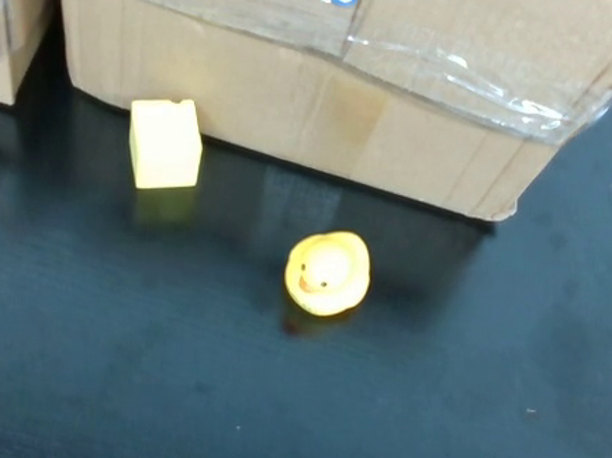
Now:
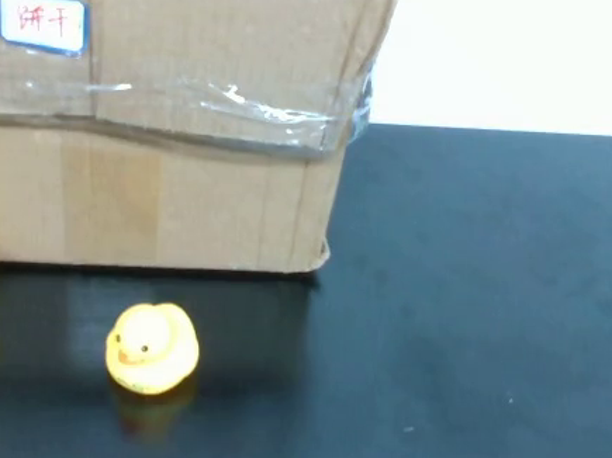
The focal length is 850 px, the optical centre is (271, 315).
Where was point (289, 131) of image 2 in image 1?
[520, 118]
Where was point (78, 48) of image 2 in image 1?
[347, 0]
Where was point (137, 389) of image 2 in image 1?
[306, 308]
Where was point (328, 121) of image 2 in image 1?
[562, 120]
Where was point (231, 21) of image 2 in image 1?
[503, 14]
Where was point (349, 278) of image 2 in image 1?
[525, 236]
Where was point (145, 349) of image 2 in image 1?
[324, 284]
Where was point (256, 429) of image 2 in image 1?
[397, 374]
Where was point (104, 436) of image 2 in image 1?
[270, 345]
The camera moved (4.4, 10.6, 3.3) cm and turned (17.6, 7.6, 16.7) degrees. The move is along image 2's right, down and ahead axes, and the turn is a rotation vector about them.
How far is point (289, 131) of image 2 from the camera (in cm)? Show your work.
Same point in image 1: (520, 118)
Lens distortion: small
Without the rotation = (520, 118) rotated by (-17.6, -7.6, -16.7) degrees = (370, 338)
Disparity in y = 338 − 131 = 207 px
Pixels from centre = 338 − 315 = 23 px
Depth = (focal length × move down − pixels from centre × move ahead) / disparity = (850 × 10.6 − 23 × 3.3) / 207 = (9010 − 75.9) / 207 = 8934.1 / 207 = 43.2 cm
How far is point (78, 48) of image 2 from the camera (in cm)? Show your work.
Same point in image 1: (347, 0)
Lens distortion: small
Without the rotation = (347, 0) rotated by (-17.6, -7.6, -16.7) degrees = (182, 279)
Disparity in y = 279 − 48 = 231 px
Pixels from centre = 279 − 315 = -36 px
Depth = (focal length × move down − pixels from centre × move ahead) / disparity = (850 × 10.6 − (-36) × 3.3) / 231 = (9010 − (-118.8)) / 231 = 9128.8 / 231 = 39.5 cm
